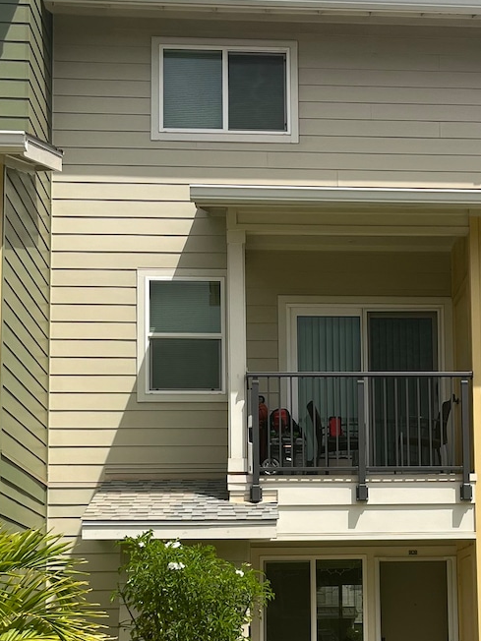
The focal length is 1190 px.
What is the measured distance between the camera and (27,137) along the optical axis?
36.6 ft

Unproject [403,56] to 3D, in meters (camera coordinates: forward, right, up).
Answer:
(14.07, 1.88, 2.98)

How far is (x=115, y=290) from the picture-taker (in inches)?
529

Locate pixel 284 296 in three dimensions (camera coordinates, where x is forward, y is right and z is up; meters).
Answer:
(14.00, 0.52, 0.27)

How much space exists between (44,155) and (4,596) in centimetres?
524

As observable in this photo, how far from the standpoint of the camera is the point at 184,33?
1414 cm

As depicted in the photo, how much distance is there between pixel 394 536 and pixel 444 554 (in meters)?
1.44

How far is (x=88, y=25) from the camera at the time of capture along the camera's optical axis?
14.1 m

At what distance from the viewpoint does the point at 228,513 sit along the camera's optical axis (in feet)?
37.7

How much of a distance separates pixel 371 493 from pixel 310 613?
183 cm

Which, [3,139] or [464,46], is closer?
[3,139]

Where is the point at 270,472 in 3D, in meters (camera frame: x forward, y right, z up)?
(12.43, 0.30, -1.58)

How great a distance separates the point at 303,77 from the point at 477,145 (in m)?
2.12

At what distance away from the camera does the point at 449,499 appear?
11988 millimetres

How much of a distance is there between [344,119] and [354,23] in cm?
109

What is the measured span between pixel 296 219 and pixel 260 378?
5.89ft

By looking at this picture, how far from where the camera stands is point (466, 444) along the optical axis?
481 inches

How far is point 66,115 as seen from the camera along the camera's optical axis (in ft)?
45.5

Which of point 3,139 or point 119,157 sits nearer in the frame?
point 3,139

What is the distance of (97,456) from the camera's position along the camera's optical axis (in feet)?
42.7
